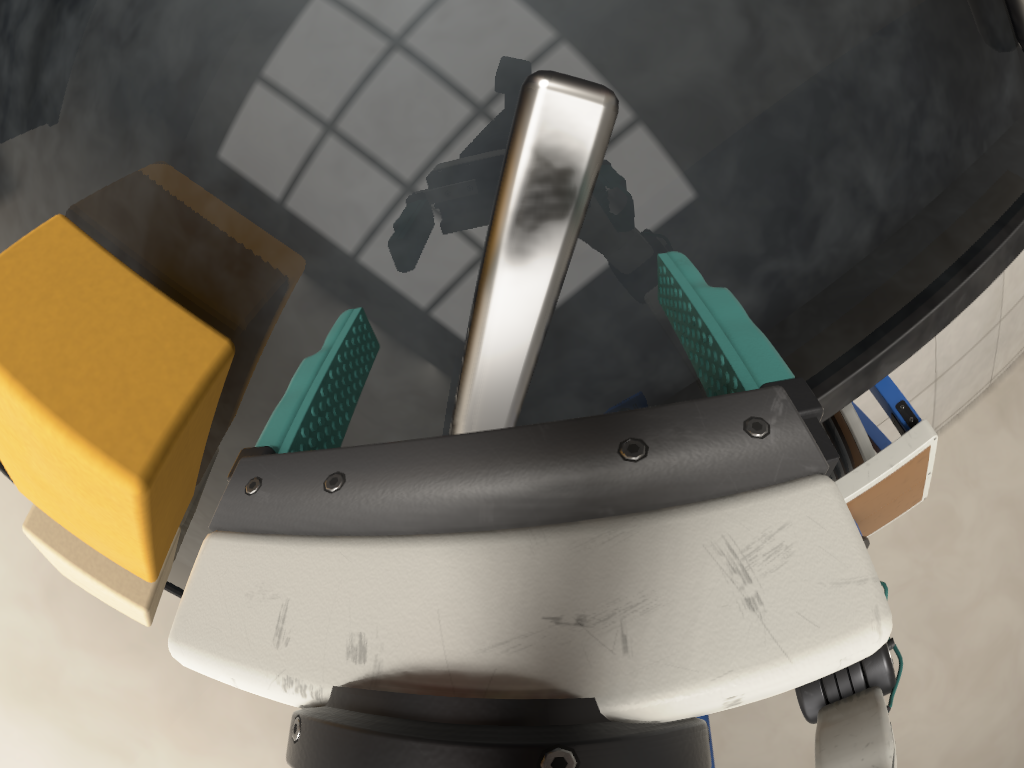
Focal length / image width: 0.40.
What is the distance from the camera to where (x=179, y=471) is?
187mm

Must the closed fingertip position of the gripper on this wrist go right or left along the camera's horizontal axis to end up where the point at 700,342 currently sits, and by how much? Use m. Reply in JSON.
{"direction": "right", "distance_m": 0.054}

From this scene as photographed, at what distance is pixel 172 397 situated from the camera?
153mm

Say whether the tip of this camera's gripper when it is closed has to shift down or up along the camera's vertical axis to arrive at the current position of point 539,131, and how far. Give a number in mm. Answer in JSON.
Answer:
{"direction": "up", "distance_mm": 54}

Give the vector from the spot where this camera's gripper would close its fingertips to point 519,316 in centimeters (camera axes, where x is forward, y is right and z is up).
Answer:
(2.1, 0.4, -0.3)

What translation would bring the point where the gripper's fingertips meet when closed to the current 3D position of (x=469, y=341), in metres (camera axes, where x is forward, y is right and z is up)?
(0.034, -0.018, -0.012)

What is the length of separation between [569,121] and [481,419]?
0.145 m

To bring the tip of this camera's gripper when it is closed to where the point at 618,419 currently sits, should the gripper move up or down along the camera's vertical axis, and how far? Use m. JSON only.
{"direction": "down", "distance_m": 0.037}

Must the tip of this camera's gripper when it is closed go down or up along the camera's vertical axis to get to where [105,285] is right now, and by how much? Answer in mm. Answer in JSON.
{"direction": "up", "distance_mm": 23}

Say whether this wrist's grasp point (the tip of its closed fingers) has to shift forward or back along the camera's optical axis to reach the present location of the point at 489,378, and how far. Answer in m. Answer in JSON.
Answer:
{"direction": "forward", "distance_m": 0.043}

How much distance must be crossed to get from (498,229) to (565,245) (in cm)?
2.6

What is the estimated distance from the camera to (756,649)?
0.033 meters

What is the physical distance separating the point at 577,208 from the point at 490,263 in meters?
0.040

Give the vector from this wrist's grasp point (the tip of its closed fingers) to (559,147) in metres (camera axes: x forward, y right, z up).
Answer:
(-0.025, 0.017, 0.050)

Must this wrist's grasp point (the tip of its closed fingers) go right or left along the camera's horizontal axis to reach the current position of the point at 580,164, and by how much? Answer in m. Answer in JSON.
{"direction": "right", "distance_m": 0.025}

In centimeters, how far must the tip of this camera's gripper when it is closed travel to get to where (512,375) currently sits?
5.0

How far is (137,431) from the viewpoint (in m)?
0.131

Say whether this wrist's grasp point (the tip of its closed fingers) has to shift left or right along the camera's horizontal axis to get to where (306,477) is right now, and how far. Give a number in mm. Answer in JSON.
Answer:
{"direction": "left", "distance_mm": 37}

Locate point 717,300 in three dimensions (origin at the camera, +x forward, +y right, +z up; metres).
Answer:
(0.105, 0.058, 0.024)

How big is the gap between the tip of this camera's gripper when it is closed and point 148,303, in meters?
0.200
